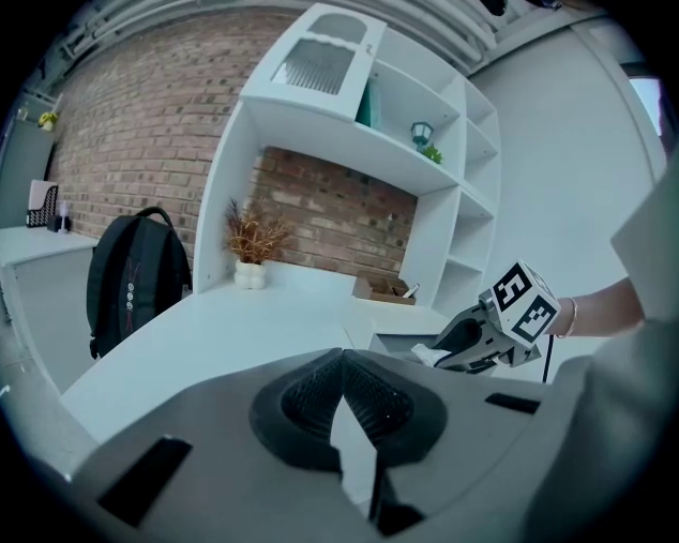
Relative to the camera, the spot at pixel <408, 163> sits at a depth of 431 millimeters.
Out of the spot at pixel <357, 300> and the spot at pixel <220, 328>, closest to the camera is the spot at pixel <220, 328>.
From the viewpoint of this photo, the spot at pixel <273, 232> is 433 millimeters away.
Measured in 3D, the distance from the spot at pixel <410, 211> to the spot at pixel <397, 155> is 393 millimeters.
